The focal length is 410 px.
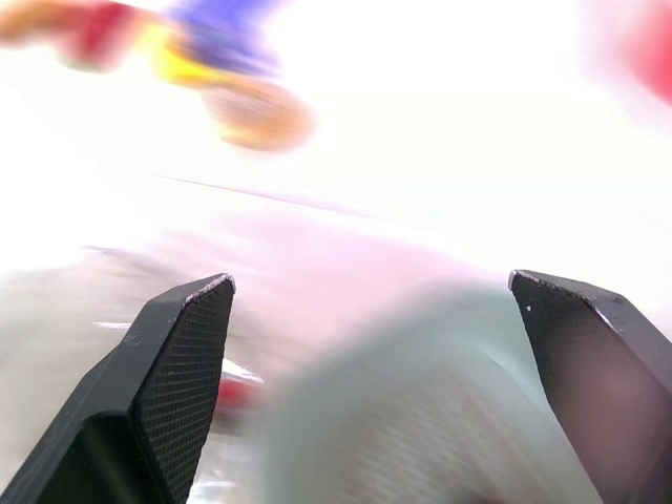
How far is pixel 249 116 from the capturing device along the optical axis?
341mm

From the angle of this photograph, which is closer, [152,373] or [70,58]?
[152,373]

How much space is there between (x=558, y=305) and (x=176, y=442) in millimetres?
75

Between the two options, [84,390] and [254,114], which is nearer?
[84,390]

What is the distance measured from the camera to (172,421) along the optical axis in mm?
65

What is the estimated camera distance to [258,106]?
34.6cm

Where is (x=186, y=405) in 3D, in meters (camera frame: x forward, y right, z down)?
(0.070, -0.026, 0.026)

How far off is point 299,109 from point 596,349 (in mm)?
312

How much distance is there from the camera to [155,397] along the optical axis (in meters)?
0.061

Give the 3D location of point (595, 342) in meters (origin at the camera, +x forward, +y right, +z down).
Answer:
(0.070, 0.044, 0.015)

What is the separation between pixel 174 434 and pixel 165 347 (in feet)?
0.047

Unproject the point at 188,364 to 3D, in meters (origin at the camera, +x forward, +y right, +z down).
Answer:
(0.072, -0.026, 0.020)

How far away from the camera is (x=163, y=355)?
6.3 centimetres

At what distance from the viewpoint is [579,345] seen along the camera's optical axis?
7.5 cm

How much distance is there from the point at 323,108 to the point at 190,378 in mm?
302

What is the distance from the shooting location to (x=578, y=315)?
7.5 cm

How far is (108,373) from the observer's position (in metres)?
0.061

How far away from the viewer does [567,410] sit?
0.078 metres

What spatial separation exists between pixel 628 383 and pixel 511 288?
0.041 m

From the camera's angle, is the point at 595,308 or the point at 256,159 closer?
the point at 595,308

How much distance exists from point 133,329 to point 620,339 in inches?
3.11
